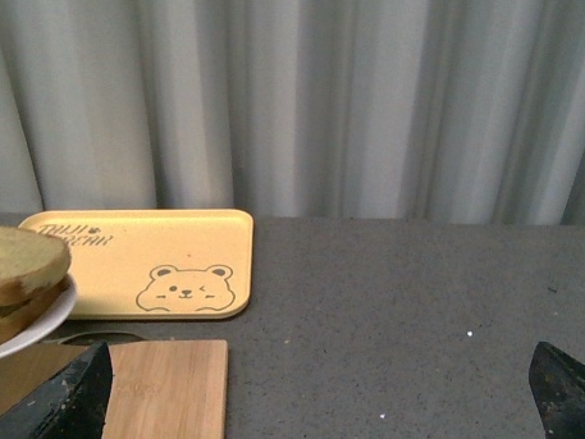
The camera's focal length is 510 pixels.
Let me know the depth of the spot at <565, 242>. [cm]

approximately 68.7 centimetres

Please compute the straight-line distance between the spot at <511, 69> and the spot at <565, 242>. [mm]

approximately 238 millimetres

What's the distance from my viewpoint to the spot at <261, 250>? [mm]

approximately 654 millimetres

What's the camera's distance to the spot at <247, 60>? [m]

approximately 0.661 metres

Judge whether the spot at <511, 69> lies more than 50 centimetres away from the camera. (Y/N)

Y

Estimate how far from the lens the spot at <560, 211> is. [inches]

approximately 28.6 inches

